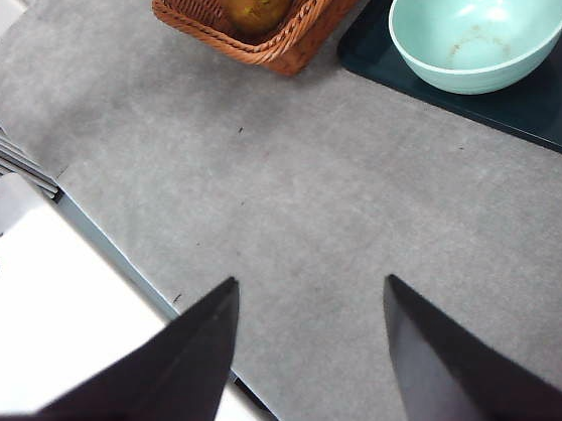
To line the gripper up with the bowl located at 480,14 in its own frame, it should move 13.7 cm to the right and 6.5 cm up.
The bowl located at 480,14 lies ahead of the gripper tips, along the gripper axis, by 28.5 cm.
